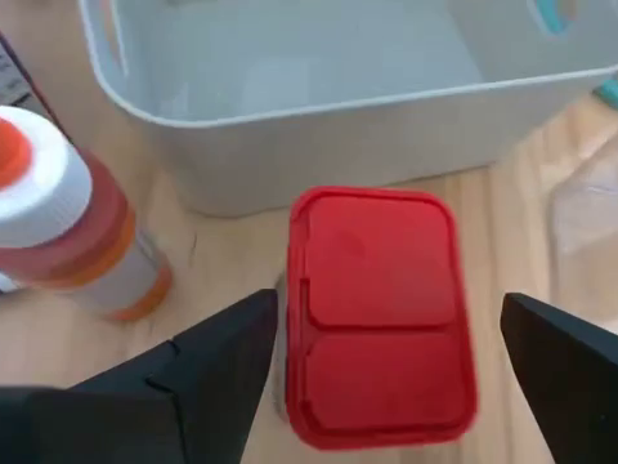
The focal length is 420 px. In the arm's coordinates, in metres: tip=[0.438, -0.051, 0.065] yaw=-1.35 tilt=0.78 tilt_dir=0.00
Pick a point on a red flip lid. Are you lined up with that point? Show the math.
Red flip lid: at (381, 309)
Where the gripper would land if it went straight down: (398, 305)
Error right in the image ≈ -0.006 m
Error up in the image ≈ -0.003 m
Image right, in the arm's axes = (cos(yaw), sin(yaw)) = (cos(-1.35), sin(-1.35)) = (0.219, -0.976)
Image up, in the arm's axes = (-sin(yaw), cos(yaw)) = (0.976, 0.219)
Move = error right × image right + error up × image up = -0.006 × (0.219, -0.976) + (-0.003) × (0.976, 0.219) = (-0.004, 0.005) m
Goal = tip + move = (0.438, -0.051) + (-0.004, 0.005) = (0.434, -0.046) m
Distance to move = √((-0.004)² + 0.005²) = 0.006 m
Lined up (within 0.02 m)? 0.006 < 0.02, so yes
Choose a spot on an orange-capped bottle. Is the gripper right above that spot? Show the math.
Orange-capped bottle: at (39, 205)
Where the gripper would land if it went straight down: (398, 305)
Error right in the image ≈ -0.080 m
Error up in the image ≈ 0.012 m
Image right, in the arm's axes = (cos(yaw), sin(yaw)) = (cos(-1.35), sin(-1.35)) = (0.219, -0.976)
Image up, in the arm's axes = (-sin(yaw), cos(yaw)) = (0.976, 0.219)
Move = error right × image right + error up × image up = -0.080 × (0.219, -0.976) + 0.012 × (0.976, 0.219) = (-0.006, 0.081) m
Goal = tip + move = (0.438, -0.051) + (-0.006, 0.081) = (0.432, 0.030) m
Distance to move = √((-0.006)² + 0.081²) = 0.081 m
Lined up (within 0.02 m)? 0.081 ≥ 0.02, so no
